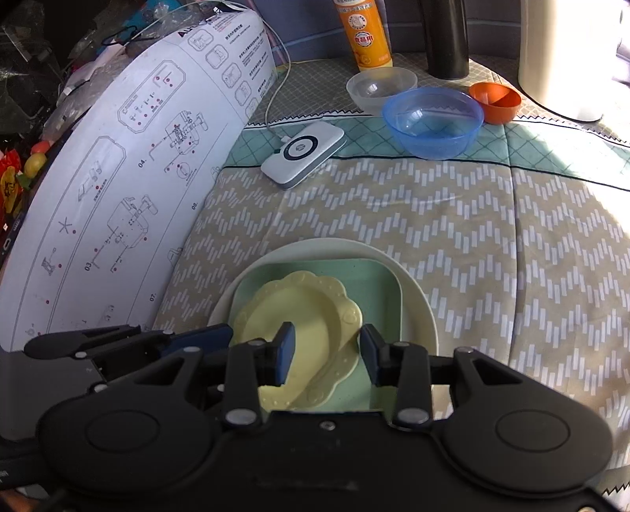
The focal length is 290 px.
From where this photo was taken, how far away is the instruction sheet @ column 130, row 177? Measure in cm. 28.2 cm
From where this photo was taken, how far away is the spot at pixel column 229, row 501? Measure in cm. 3.3 cm
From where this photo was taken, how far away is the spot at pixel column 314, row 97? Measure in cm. 40.8 cm
